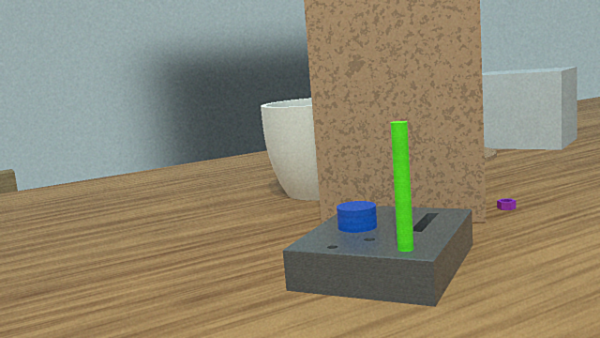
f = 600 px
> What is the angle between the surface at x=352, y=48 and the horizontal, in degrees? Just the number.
90
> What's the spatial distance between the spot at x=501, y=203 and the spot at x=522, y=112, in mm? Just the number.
226
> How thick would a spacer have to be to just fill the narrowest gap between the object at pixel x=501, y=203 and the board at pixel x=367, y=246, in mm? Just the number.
70
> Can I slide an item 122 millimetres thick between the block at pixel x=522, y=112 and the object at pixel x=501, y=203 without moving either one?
yes
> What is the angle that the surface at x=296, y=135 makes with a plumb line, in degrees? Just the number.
3
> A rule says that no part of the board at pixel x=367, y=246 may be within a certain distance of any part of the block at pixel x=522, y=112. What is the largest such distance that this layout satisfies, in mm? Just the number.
290
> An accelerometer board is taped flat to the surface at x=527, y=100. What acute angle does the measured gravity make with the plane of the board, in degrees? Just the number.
0
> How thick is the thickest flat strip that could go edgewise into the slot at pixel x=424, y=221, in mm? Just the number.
6
